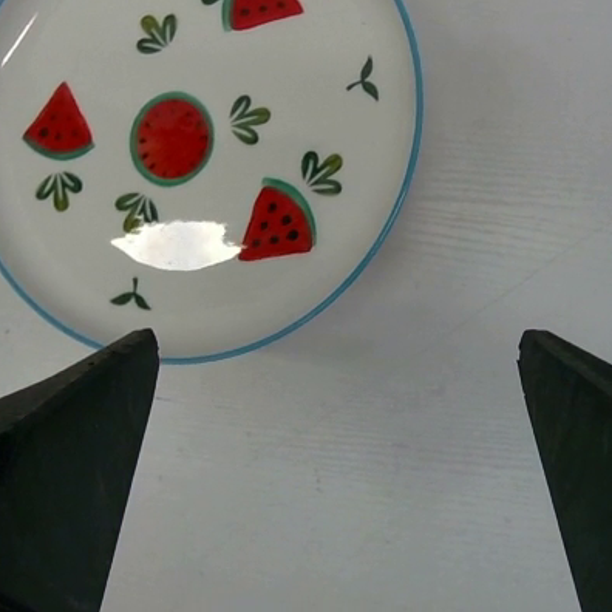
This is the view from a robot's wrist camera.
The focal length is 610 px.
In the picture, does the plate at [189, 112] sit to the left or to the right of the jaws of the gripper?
Left.

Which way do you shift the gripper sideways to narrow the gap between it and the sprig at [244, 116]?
Left.

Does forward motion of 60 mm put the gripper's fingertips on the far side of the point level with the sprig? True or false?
False.

